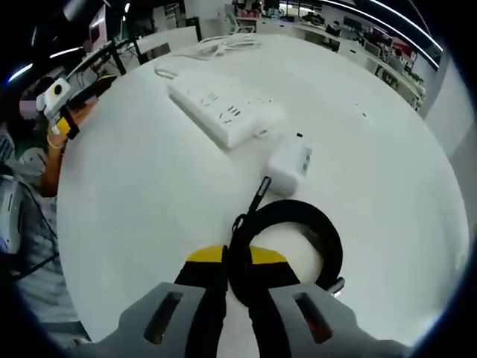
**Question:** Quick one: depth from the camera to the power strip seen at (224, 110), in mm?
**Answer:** About 171 mm

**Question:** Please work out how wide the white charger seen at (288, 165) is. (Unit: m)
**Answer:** About 0.034 m

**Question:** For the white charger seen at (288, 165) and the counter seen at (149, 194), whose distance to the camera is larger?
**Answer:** The counter

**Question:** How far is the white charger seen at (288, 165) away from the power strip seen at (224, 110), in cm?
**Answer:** About 10.1 cm

